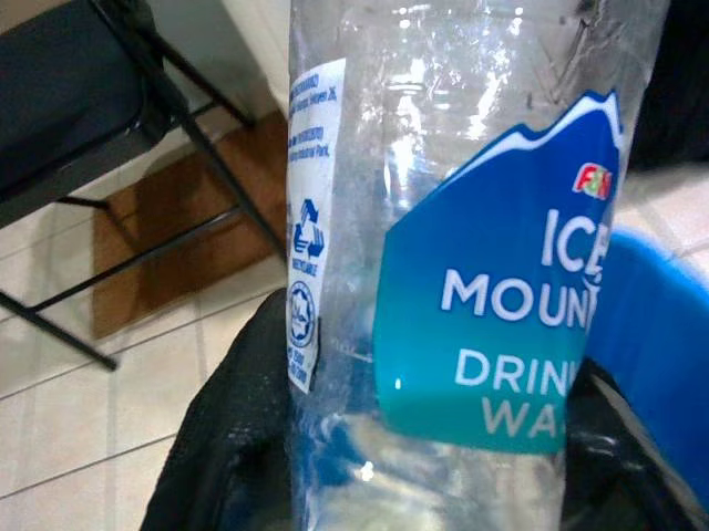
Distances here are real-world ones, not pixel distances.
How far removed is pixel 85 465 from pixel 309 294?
97.9cm

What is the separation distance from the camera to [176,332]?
2.910ft

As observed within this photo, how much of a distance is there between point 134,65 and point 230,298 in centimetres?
44.7

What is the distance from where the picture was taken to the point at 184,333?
88.0 cm

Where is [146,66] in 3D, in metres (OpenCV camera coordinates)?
(-0.261, -0.245, 0.553)

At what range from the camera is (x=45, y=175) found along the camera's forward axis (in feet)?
1.785

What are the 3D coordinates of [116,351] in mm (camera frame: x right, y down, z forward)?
(-490, 175, 912)

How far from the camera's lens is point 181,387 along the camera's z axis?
0.831 meters

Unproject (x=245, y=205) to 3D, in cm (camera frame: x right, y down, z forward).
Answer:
(-17.5, -9.3, 69.8)

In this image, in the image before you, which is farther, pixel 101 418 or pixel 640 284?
pixel 101 418

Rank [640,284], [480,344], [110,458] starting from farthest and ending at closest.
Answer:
[110,458], [640,284], [480,344]

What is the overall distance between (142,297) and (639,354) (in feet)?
2.956

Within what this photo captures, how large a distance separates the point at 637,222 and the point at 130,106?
762 mm

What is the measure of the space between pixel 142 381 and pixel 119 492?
192 millimetres

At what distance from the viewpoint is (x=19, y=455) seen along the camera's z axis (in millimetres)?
881

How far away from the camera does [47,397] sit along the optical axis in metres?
0.920

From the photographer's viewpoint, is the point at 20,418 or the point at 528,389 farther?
the point at 20,418

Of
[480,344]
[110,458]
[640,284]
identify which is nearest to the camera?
[480,344]

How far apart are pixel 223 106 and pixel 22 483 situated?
2.695 feet

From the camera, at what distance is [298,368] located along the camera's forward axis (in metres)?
0.063

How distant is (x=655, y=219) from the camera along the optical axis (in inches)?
28.47

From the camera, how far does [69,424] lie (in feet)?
2.872
